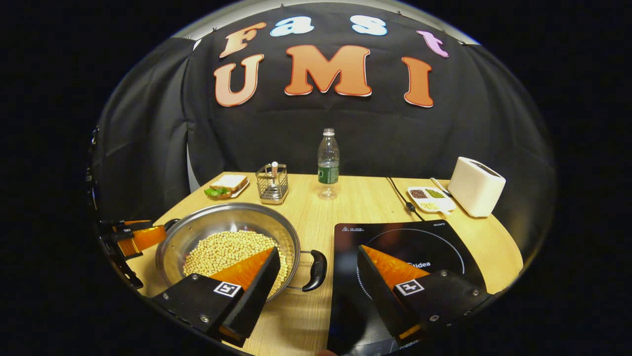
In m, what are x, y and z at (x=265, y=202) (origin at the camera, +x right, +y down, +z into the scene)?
(-0.157, 0.073, 0.469)

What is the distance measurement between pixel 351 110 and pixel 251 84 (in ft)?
1.577

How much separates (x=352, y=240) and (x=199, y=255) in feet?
0.990

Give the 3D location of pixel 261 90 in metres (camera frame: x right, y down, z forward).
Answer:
(-0.251, -0.469, 0.584)

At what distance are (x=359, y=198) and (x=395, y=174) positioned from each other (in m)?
0.358

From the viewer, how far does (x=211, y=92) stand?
52.1 cm

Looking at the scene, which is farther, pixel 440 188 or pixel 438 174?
pixel 438 174

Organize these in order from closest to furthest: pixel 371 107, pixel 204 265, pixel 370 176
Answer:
1. pixel 204 265
2. pixel 371 107
3. pixel 370 176

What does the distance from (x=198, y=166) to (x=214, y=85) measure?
0.504 meters

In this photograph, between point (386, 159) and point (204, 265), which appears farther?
point (386, 159)

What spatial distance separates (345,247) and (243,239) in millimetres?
208

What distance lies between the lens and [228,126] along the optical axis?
2.126ft

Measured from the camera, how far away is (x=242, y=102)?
596 mm

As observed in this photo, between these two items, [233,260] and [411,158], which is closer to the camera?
[233,260]

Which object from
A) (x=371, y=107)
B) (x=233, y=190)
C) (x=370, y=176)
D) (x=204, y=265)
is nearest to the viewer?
(x=204, y=265)

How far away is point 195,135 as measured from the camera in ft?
1.998

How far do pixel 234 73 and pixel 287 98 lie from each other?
32.0 centimetres

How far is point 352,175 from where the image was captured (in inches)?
29.98

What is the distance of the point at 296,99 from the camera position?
60.9 centimetres

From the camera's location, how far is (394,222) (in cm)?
37.4

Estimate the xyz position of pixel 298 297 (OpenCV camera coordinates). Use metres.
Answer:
(-0.030, 0.213, 0.192)

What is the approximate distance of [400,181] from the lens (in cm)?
60.6

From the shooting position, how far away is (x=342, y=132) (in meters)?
0.671
